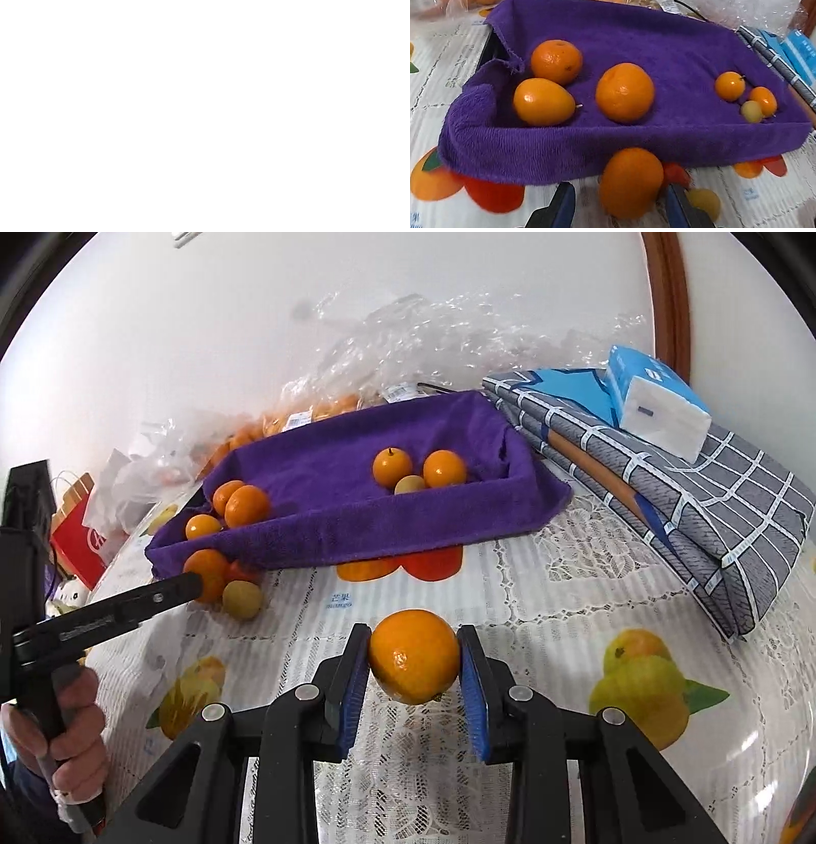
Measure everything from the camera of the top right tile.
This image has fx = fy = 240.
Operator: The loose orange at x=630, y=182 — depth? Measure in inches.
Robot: 5 inches
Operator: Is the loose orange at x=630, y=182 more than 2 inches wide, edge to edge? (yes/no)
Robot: no
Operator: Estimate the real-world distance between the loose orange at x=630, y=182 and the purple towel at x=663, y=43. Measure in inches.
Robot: 9 inches
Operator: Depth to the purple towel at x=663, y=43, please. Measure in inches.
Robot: 12 inches
